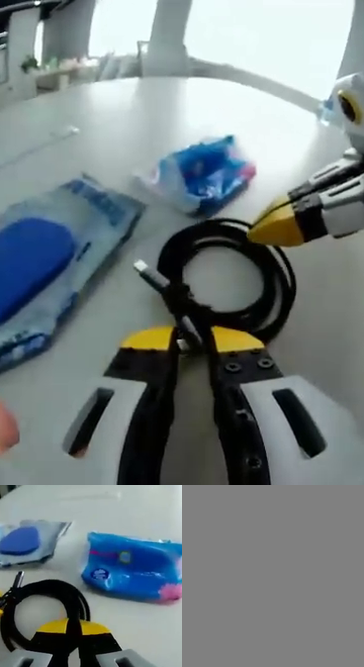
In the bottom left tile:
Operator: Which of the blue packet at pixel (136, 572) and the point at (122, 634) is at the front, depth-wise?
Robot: the point at (122, 634)
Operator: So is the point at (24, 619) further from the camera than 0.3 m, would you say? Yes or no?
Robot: no
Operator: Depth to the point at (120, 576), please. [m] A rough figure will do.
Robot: 0.15 m
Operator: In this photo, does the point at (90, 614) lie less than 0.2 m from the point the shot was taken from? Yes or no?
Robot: yes
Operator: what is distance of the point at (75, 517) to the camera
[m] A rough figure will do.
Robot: 0.26 m
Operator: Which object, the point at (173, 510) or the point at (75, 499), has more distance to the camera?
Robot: the point at (75, 499)
